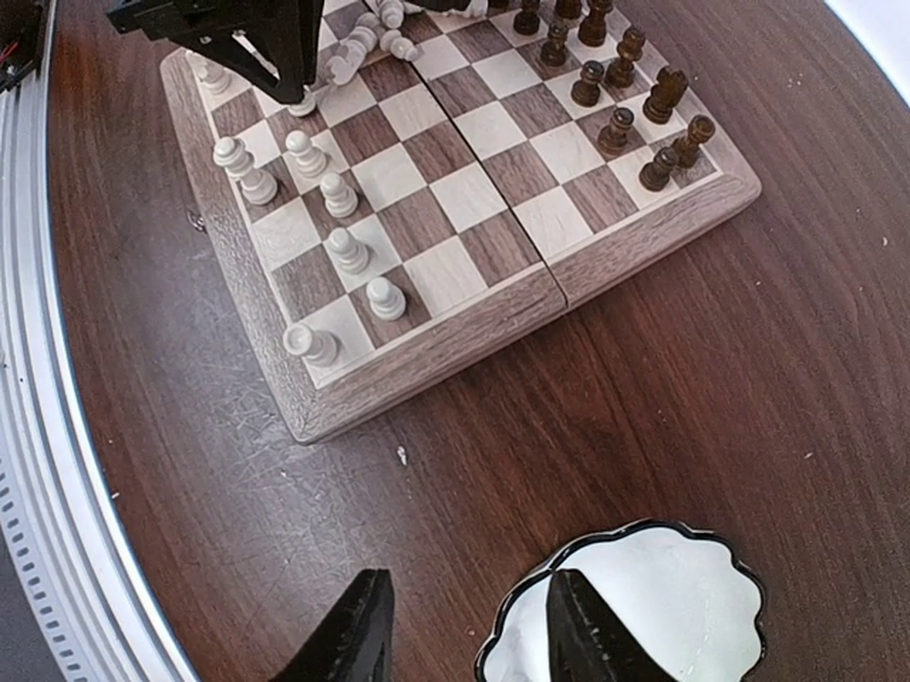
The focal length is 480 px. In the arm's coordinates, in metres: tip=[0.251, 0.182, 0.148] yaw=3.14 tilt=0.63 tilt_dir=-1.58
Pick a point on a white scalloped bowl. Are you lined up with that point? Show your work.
White scalloped bowl: pixel (654, 611)
Where the gripper would land if it went straight down: (468, 508)
Error right in the picture ≈ 0.088 m
Error up in the picture ≈ -0.055 m
Picture right, in the arm's axes = (cos(yaw), sin(yaw)) = (cos(3.14), sin(3.14)) = (-1.000, 0.002)
Picture up, in the arm's axes = (-sin(yaw), cos(yaw)) = (-0.002, -1.000)
Move = error right × picture right + error up × picture up = 0.088 × (-1.000, 0.002) + (-0.055) × (-0.002, -1.000) = (-0.088, 0.055) m
Target = tip + move = (0.251, 0.182) + (-0.088, 0.055) = (0.163, 0.237) m
Length of the move = √((-0.088)² + 0.055²) = 0.104 m
Lined up (within 0.02 m)? 0.104 ≥ 0.02, so no
